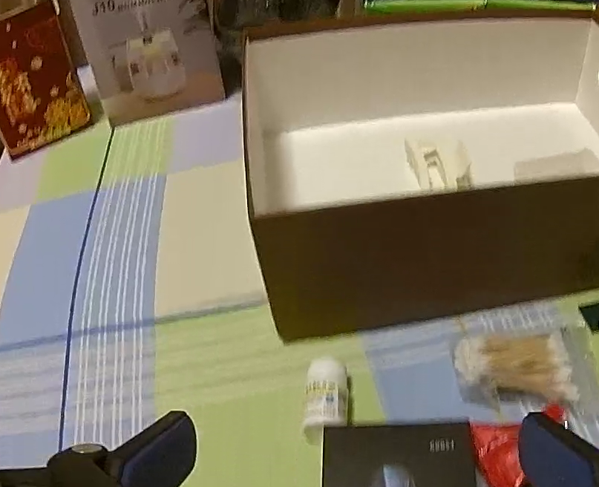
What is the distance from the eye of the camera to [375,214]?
29.7 cm

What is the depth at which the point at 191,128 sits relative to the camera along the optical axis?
0.574m

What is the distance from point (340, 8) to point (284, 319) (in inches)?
15.27

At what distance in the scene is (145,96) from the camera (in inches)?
22.61

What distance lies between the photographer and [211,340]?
1.274 ft

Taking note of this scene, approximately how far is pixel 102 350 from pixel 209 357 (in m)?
0.086

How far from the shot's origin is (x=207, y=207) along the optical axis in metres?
0.485

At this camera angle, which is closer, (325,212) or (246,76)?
(325,212)

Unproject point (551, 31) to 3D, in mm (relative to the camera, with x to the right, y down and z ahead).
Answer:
(241, -213, 475)

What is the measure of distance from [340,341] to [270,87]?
0.843 feet

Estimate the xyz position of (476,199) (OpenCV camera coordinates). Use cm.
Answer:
(9.7, -2.5, 29.5)

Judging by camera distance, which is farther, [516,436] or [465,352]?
[465,352]

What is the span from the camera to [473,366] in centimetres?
32.4

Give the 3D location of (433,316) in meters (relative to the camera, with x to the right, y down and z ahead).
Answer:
(0.093, 0.051, 0.376)

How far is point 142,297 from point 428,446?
0.254m

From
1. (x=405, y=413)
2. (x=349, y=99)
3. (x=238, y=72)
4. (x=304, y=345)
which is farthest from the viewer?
(x=238, y=72)

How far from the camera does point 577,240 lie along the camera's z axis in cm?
33.1

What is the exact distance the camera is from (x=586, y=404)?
1.033ft

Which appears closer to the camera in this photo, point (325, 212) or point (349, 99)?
point (325, 212)

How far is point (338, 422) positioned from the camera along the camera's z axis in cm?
31.0

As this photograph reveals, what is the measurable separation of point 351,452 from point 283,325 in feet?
0.376

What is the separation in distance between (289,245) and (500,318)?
16.9cm

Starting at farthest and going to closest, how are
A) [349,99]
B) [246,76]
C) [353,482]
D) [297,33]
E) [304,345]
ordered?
[349,99]
[297,33]
[246,76]
[304,345]
[353,482]
